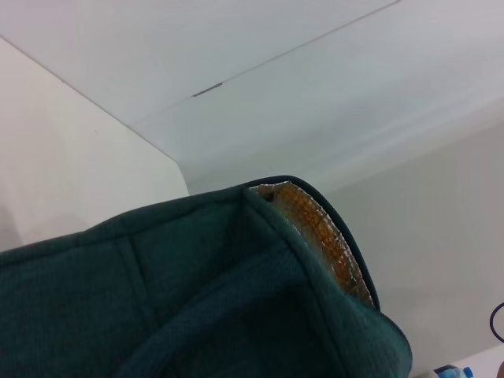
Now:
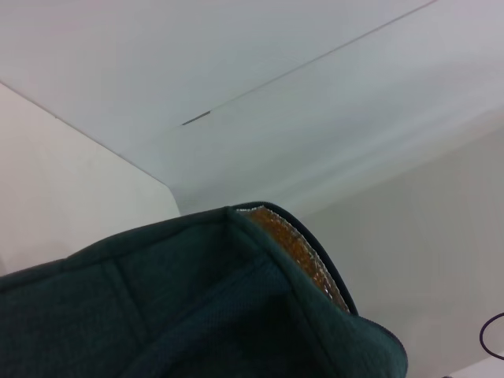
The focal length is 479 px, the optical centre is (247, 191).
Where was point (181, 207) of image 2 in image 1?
[189, 184]
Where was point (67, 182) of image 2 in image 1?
[72, 150]
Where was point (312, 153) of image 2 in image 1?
[325, 133]
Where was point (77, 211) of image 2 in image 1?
[82, 181]
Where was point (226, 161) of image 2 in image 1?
[236, 137]
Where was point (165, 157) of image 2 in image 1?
[174, 131]
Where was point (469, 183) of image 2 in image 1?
[484, 170]
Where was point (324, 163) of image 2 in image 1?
[336, 143]
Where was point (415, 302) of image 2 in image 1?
[422, 288]
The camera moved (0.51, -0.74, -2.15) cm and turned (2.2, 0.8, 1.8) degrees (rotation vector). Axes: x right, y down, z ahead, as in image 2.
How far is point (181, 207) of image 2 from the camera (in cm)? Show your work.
Same point in image 1: (189, 184)
Lens distortion: small
With the camera's turn undone = (189, 184) rotated by (-2.2, -0.8, -1.8) degrees = (182, 204)
Disparity in y = 204 - 207 = -3 px, too small to triangulate
Depth by eye ≈ 100.3 cm
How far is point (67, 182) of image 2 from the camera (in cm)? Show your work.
Same point in image 1: (72, 150)
Lens distortion: small
With the camera's turn undone = (72, 150) rotated by (-2.2, -0.8, -1.8) degrees = (64, 174)
Disparity in y = 174 - 182 = -8 px, too small to triangulate
Depth by eye ≈ 49.4 cm
